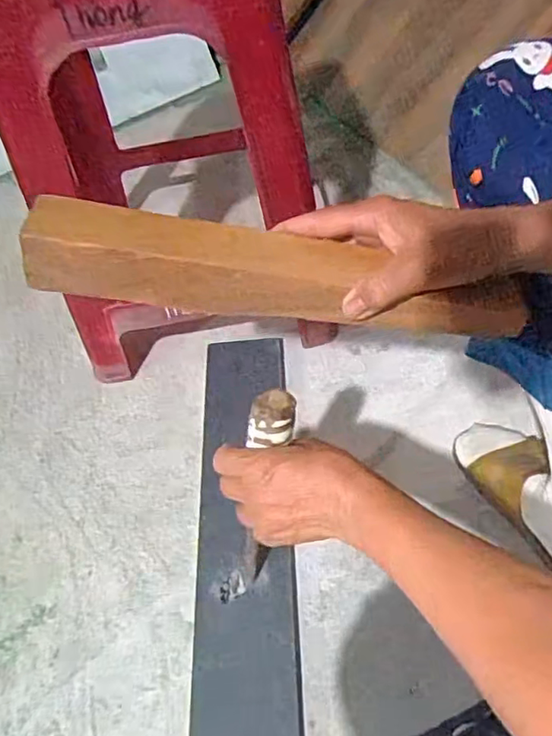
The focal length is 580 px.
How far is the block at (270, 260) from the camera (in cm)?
36.8
